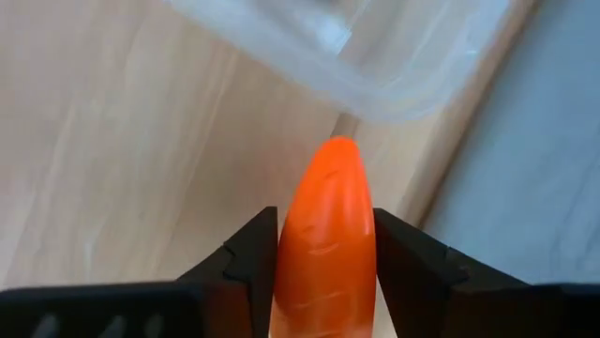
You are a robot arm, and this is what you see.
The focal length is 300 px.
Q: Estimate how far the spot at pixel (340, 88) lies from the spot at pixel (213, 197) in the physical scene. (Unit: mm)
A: 68 millimeters
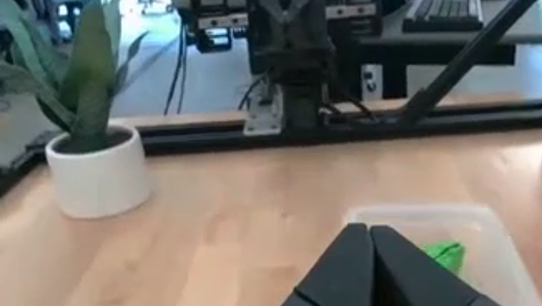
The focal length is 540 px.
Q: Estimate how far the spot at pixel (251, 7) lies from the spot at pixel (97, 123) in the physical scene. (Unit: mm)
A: 206 millimeters
